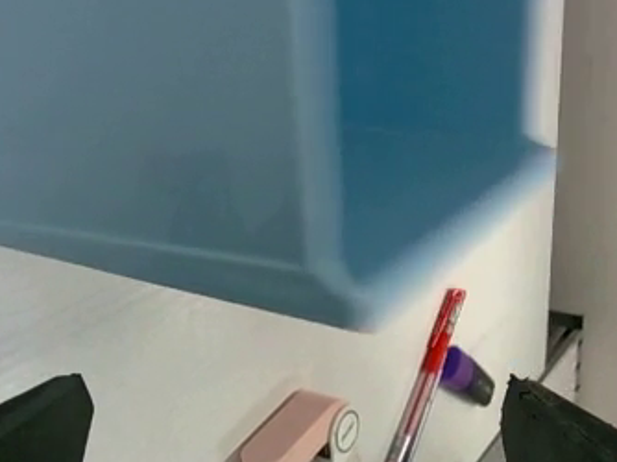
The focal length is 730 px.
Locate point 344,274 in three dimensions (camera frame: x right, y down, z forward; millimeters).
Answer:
(4, 5, 80)

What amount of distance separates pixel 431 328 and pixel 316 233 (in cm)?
41.8

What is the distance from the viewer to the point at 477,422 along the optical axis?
578 mm

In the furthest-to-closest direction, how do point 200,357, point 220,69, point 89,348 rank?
1. point 200,357
2. point 89,348
3. point 220,69

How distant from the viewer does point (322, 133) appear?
74 millimetres

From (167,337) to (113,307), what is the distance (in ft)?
0.099

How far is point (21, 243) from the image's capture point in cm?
10.8

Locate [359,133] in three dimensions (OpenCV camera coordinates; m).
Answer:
(0.010, -0.019, 0.146)

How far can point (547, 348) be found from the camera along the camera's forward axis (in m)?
0.769

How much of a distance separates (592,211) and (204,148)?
2.496 ft

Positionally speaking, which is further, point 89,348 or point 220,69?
point 89,348

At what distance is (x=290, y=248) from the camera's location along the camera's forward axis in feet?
0.255

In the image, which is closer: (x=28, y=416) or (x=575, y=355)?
(x=28, y=416)

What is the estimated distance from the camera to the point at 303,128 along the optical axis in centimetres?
7.3

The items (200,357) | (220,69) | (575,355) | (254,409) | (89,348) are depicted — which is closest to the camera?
(220,69)

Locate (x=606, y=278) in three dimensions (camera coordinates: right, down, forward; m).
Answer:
(0.327, 0.052, 0.784)

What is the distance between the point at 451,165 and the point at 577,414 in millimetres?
47

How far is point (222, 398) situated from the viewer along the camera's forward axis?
302 millimetres

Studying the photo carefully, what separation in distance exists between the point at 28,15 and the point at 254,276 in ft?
0.138

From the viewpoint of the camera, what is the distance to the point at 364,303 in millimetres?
80

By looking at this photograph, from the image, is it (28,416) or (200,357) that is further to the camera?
(200,357)

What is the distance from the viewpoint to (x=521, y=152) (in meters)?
0.133

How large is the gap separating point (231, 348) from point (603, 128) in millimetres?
574
